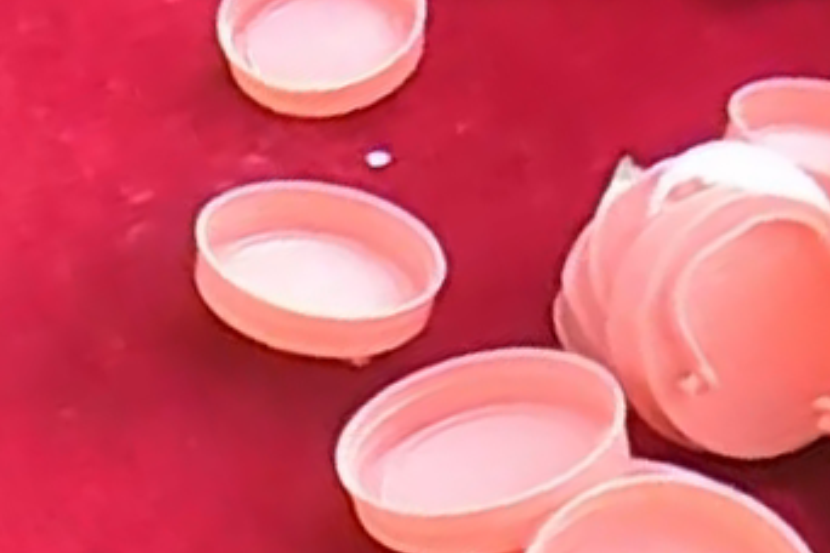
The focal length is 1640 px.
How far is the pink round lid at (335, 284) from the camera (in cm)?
62.1
